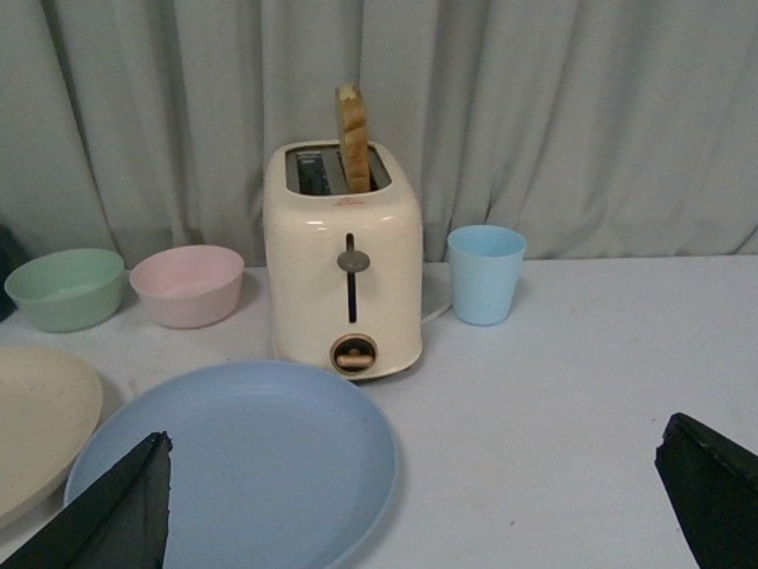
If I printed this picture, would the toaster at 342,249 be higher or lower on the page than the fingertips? higher
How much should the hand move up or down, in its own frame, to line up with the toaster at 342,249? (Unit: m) down by 0.125 meters
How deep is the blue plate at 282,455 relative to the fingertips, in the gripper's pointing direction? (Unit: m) 0.256 meters
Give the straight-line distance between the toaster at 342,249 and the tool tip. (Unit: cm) 36.1 centimeters
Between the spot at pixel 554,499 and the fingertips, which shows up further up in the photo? the fingertips
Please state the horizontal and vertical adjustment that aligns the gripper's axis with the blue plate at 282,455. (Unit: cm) left by 5.3 centimeters, then down by 25.7 centimeters
